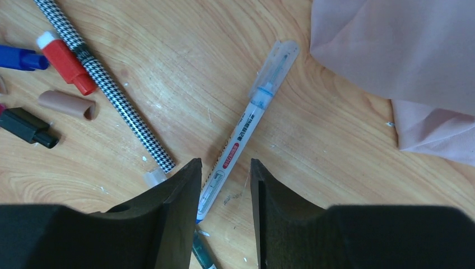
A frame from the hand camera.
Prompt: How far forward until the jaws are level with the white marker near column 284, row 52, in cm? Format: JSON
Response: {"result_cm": 4.7}

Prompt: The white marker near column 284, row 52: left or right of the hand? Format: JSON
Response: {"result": "right"}

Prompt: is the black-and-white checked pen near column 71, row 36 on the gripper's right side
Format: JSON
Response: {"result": false}

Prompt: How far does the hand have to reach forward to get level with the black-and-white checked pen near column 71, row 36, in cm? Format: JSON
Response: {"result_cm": 5.5}

